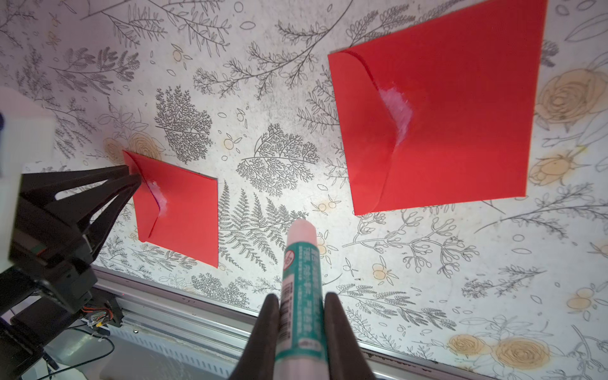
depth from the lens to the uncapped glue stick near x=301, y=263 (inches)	4
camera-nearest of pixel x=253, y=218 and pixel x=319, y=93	pixel x=319, y=93
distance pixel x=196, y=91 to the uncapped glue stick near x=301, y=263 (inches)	6
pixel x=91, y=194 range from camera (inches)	7
